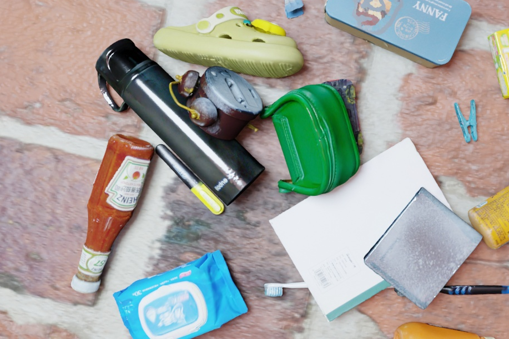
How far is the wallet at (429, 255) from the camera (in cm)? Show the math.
Opposite edges: (453, 212), (392, 286)
Actual size ≈ 11.9 cm
Size in pixels = √((453 − 392)² + (286 − 212)²) = 96 px
Focal length ≈ 510 px
Depth = focal length × actual size / size in pixels = 510 × 11.9 / 96 = 63.2 cm
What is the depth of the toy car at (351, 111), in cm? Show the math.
Opposite edges: (324, 82), (361, 154)
Actual size ≈ 10.5 cm
Size in pixels = √((361 − 324)² + (154 − 82)²) = 81 px
Depth = focal length × actual size / size in pixels = 510 × 10.5 / 81 = 66.1 cm
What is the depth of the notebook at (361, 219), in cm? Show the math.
Opposite edges: (298, 271), (439, 186)
Actual size ≈ 20.9 cm
Size in pixels = √((439 − 298)² + (271 − 186)²) = 165 px
Depth = focal length × actual size / size in pixels = 510 × 20.9 / 165 = 64.6 cm
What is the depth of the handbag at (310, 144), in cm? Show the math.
Opposite edges: (310, 84), (310, 195)
Actual size ≈ 13.7 cm
Size in pixels = 195 − 84 = 111 px
Depth = focal length × actual size / size in pixels = 510 × 13.7 / 111 = 62.9 cm
